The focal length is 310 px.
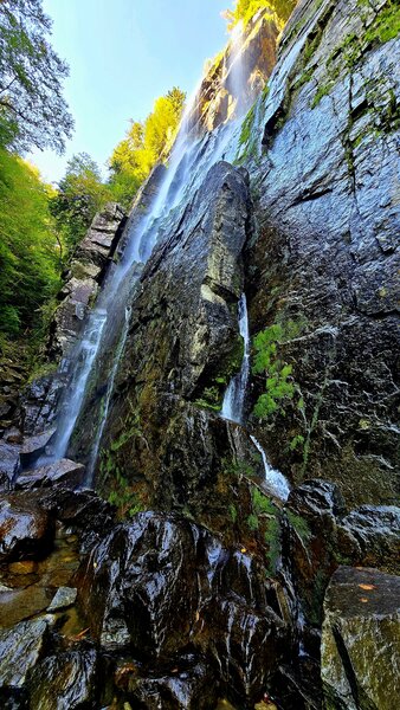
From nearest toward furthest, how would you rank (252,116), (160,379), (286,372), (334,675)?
(334,675)
(286,372)
(160,379)
(252,116)

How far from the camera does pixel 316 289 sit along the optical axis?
4922 mm

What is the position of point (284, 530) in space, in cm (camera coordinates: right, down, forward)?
(97, 202, 356)

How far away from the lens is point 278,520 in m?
3.64

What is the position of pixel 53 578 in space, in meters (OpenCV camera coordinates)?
(-2.08, 3.17, 4.40)

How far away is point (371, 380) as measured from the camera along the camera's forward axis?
12.2 feet

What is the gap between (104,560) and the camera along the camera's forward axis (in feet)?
12.1

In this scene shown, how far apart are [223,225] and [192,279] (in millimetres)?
1400

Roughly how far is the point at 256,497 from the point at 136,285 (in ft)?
28.1

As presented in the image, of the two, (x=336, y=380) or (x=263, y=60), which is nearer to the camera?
(x=336, y=380)

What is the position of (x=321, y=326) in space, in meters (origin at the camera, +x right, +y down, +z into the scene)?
(1.80, -0.43, 4.60)

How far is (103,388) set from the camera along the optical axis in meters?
9.37

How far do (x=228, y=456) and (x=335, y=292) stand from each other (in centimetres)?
286

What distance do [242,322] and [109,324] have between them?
739 cm

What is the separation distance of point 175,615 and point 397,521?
89.3 inches

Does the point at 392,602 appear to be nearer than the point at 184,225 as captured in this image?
Yes

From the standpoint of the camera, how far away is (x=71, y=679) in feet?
8.18

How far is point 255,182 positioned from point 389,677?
866 centimetres

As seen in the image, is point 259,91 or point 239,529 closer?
point 239,529

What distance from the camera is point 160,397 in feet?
19.6

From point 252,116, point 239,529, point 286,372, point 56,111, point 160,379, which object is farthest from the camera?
point 56,111

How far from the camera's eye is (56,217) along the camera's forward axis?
20.0 meters

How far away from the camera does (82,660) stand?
2648mm
